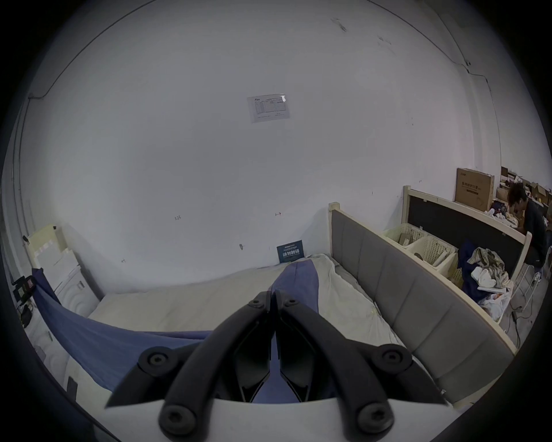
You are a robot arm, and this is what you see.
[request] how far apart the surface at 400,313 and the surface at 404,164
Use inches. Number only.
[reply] 48.3
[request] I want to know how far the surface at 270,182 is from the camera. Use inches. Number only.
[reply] 36.1
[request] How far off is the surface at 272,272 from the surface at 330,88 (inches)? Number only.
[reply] 48.5
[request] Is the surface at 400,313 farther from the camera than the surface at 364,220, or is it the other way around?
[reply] surface at 364,220
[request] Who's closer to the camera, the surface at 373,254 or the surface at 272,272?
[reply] surface at 373,254
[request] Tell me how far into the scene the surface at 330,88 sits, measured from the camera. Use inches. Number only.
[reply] 30.6
